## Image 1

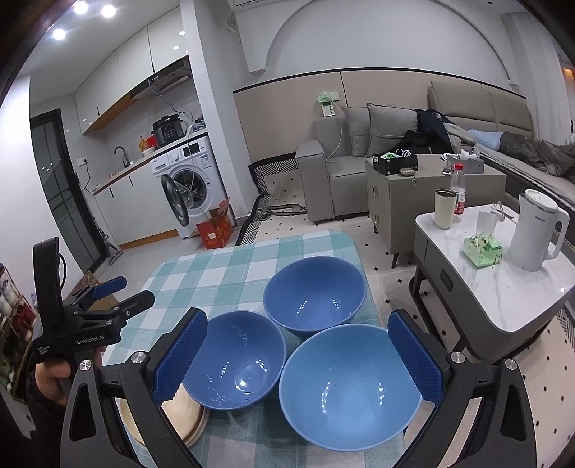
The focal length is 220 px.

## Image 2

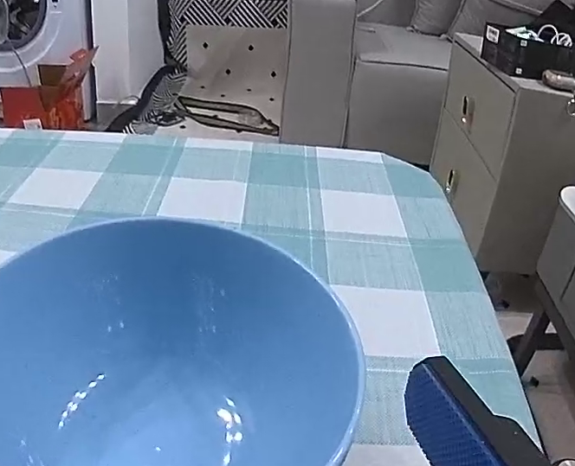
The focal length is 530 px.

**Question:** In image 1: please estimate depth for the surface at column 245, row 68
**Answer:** roughly 156.7 cm

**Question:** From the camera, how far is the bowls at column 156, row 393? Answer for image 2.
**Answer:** roughly 26.7 cm

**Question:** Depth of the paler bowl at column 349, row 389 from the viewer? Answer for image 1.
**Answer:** roughly 26.5 cm

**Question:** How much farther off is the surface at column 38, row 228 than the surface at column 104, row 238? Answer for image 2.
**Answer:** roughly 18.1 cm

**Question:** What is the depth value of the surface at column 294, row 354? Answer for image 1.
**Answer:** roughly 26.1 cm

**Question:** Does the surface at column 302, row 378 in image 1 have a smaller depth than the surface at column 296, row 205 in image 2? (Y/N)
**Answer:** Y

